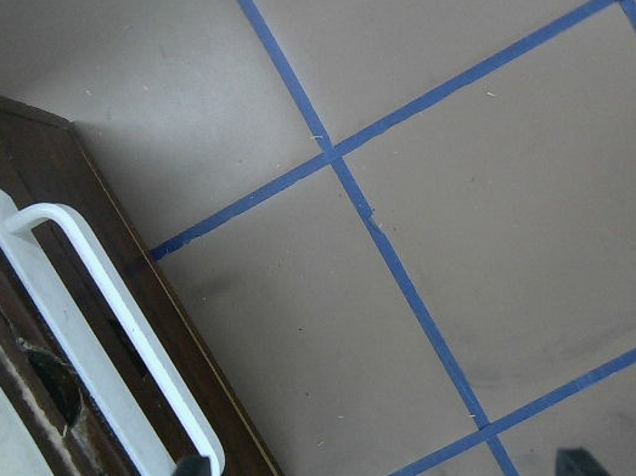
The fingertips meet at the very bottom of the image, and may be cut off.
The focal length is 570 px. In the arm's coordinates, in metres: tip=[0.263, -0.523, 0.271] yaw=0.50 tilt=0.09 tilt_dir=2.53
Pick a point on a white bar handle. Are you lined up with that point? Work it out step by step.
White bar handle: pixel (10, 222)
Spot straight below the gripper: (371, 328)
Gap right in the image ≈ -0.170 m
Gap up in the image ≈ 0.076 m
Image right, in the arm's axes = (cos(yaw), sin(yaw)) = (cos(0.50), sin(0.50)) = (0.878, 0.479)
Image up, in the arm's axes = (-sin(yaw), cos(yaw)) = (-0.479, 0.878)
Move = gap right × image right + gap up × image up = -0.170 × (0.878, 0.479) + 0.076 × (-0.479, 0.878) = (-0.186, -0.015) m
Target = tip + move = (0.263, -0.523) + (-0.186, -0.015) = (0.077, -0.538) m
Length of the move = √((-0.186)² + (-0.015)²) = 0.187 m
Lined up (within 0.02 m)? 0.187 ≥ 0.02, so no
